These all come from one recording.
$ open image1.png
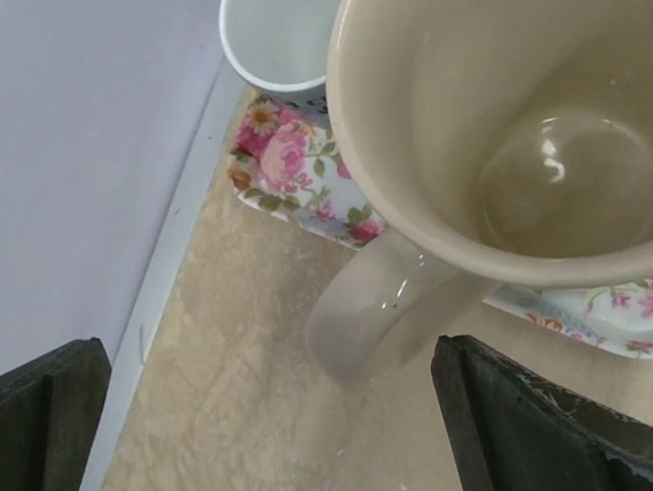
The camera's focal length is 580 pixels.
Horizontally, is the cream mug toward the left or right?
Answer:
right
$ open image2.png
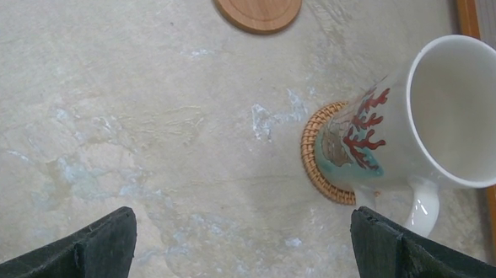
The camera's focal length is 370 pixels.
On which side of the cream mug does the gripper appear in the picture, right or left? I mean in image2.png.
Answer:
left
